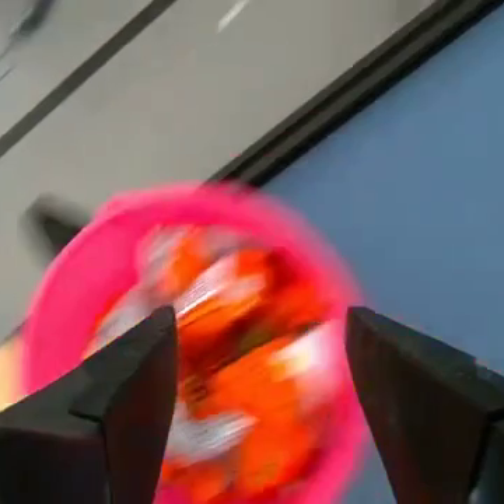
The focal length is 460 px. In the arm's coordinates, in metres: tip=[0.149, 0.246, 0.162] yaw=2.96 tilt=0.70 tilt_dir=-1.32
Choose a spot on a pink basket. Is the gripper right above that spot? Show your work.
Pink basket: pixel (93, 272)
Going straight down, the gripper lands at: (302, 350)
Gap right in the image ≈ -0.096 m
Gap up in the image ≈ 0.038 m
Image right, in the arm's axes = (cos(yaw), sin(yaw)) = (cos(2.96), sin(2.96)) = (-0.984, 0.181)
Image up, in the arm's axes = (-sin(yaw), cos(yaw)) = (-0.181, -0.984)
Move = gap right * image right + gap up * image up = -0.096 * (-0.984, 0.181) + 0.038 * (-0.181, -0.984) = (0.088, -0.055) m
Target = tip + move = (0.149, 0.246) + (0.088, -0.055) = (0.237, 0.191) m
Length of the move = sqrt(0.088^2 + (-0.055)^2) = 0.104 m
Lined up (within 0.02 m)? 0.104 >= 0.02, so no
